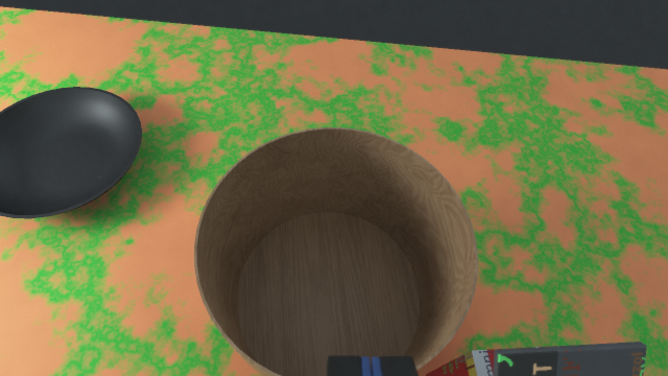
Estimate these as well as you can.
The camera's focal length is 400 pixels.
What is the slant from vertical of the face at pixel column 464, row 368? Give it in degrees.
0°
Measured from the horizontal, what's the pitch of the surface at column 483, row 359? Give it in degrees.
0°
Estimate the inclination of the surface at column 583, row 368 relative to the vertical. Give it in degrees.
50°
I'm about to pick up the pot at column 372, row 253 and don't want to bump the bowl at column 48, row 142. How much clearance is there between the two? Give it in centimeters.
12.4 centimetres
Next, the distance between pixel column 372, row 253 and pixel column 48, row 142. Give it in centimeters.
33.4 centimetres
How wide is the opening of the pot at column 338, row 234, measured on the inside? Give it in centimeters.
16.4 centimetres
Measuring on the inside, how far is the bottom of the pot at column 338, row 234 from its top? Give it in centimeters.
11.2 centimetres
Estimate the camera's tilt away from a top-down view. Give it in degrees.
32°
